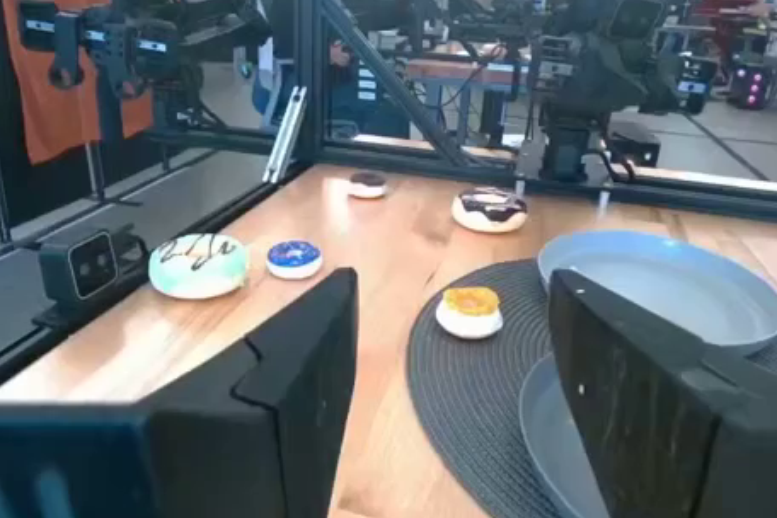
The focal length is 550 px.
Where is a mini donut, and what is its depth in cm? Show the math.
Pixel: (488, 208)
Edges: (452, 210), (527, 210)
Size in the image = 527 - 452 = 75 px
True size ≈ 8.6 cm
Depth = focal length * true size / size in the image = 550 * 8.6 / 75 = 63.1 cm
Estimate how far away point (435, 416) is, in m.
0.332
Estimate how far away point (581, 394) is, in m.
0.090
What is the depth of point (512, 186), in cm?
74.8
